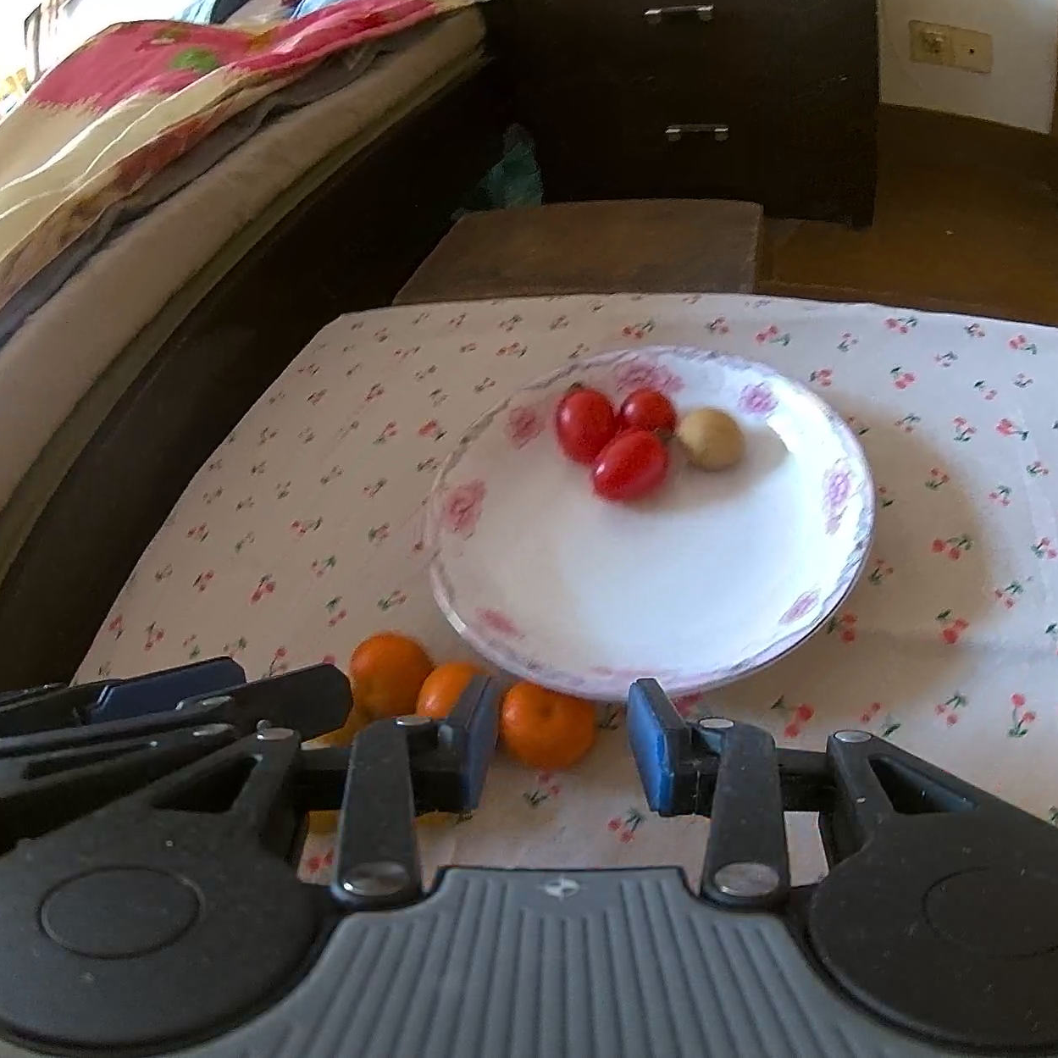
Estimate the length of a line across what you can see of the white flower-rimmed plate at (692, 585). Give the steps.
Actual size ≈ 17.7 cm
Opposite edges: (427, 543), (873, 500)
Apparent size = √((873 - 427)² + (543 - 500)²) = 448 px
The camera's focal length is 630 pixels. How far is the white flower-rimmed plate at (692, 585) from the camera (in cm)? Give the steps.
Depth = focal length × actual size / apparent size = 630 × 17.7 / 448 = 24.9 cm
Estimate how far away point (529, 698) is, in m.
0.213
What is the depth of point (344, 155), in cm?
52.0
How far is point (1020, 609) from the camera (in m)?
0.208
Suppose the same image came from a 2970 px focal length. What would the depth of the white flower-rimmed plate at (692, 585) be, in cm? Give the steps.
Depth = focal length × actual size / apparent size = 2970 × 17.7 / 448 = 117.3 cm
